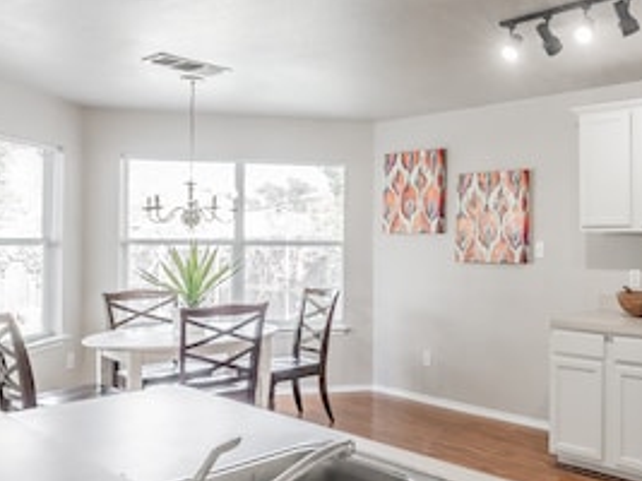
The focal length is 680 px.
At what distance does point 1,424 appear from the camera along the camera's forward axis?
1.23 meters

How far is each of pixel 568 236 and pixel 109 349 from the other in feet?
9.14

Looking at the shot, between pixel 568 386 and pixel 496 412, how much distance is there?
1257 millimetres

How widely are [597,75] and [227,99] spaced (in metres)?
2.58

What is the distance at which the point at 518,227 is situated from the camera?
4.54m

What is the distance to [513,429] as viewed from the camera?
4398 mm

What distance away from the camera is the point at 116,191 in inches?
224

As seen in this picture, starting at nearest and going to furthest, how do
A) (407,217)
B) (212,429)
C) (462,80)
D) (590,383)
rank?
(212,429) < (590,383) < (462,80) < (407,217)

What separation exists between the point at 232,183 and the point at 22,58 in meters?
1.76

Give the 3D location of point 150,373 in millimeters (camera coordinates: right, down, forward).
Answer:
(-901, 759, 4061)

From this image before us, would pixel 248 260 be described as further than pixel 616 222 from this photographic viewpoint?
Yes

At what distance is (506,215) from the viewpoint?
15.2ft

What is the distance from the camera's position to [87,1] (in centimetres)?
329

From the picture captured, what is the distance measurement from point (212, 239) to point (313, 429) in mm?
4127

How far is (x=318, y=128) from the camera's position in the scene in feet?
19.0

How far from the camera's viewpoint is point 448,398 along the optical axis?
5.06 m

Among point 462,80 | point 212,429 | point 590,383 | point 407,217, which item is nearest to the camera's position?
point 212,429

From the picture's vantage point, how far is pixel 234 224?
577 centimetres

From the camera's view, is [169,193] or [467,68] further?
[169,193]

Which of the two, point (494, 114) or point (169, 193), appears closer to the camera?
point (494, 114)

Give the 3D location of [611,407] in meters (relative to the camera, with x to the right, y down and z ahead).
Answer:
(1.52, 0.88, 3.28)

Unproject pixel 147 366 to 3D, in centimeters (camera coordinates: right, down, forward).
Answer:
(-97, 77, 433)

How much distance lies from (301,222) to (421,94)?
167 centimetres
